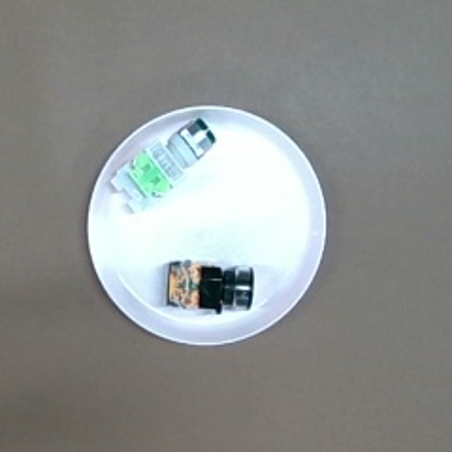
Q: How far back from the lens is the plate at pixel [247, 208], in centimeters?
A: 57.5 cm
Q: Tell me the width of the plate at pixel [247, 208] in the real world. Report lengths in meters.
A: 0.184 m
